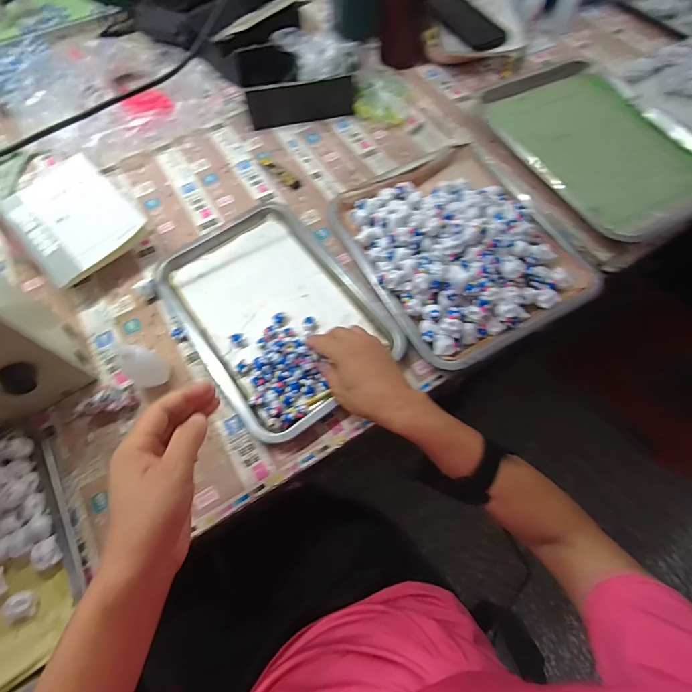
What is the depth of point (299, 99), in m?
0.62
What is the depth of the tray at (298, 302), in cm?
51.3
